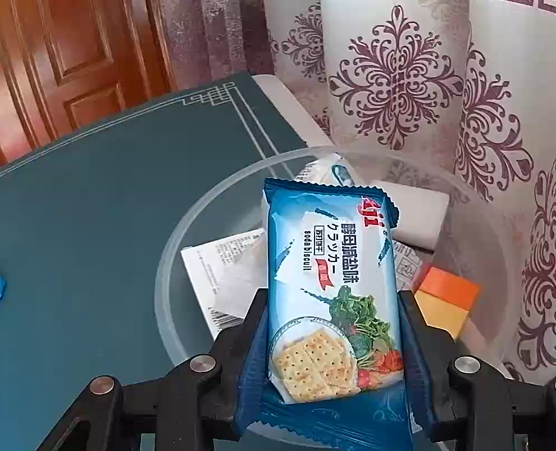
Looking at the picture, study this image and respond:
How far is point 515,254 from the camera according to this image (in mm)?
175

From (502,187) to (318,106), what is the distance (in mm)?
351

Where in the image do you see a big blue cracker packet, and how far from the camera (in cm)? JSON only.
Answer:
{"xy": [332, 305], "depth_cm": 10.8}

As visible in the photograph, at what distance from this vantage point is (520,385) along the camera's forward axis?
64 millimetres

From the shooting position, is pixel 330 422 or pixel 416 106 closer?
pixel 330 422

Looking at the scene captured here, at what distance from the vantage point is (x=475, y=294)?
0.520 ft

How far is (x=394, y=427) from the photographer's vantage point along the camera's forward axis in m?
0.092

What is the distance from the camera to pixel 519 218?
18.0cm

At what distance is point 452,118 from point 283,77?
0.279 metres

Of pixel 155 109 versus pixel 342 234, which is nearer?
pixel 342 234

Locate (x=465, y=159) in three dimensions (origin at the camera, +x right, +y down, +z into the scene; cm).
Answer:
(13.4, -4.8, 21.9)

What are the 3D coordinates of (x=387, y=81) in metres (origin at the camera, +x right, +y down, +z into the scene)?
(0.094, -0.127, 0.273)

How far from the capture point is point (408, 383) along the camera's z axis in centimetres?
8.9

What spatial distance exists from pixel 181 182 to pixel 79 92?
80.8cm

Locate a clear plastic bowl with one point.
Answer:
[195, 238]

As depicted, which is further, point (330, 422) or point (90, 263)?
point (90, 263)

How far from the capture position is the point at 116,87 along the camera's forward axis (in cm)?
90.0

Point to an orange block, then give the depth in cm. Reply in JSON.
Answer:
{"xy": [447, 296], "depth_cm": 16.5}

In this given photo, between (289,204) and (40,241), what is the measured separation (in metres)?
0.322

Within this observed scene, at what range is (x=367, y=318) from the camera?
0.104 meters
